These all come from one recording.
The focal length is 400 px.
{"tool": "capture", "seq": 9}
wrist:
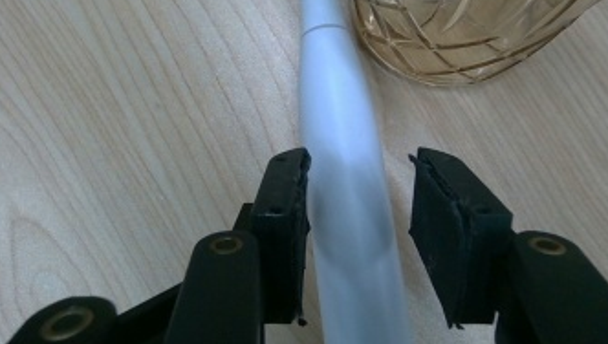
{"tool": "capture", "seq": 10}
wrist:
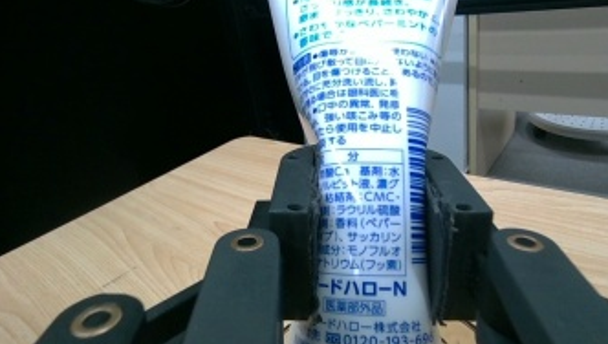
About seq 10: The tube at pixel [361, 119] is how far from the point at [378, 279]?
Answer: ~34mm
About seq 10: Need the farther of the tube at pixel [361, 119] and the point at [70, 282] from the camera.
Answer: The point at [70, 282]
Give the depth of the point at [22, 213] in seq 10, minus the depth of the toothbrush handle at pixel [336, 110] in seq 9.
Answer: 919mm
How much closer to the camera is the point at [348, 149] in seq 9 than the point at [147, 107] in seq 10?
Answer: 1136mm
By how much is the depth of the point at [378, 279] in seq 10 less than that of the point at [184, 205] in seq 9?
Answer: 54mm
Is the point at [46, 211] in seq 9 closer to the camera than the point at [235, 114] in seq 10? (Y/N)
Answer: Y
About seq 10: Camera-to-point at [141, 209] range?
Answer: ~445mm
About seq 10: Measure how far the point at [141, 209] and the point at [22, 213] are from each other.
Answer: ~776mm
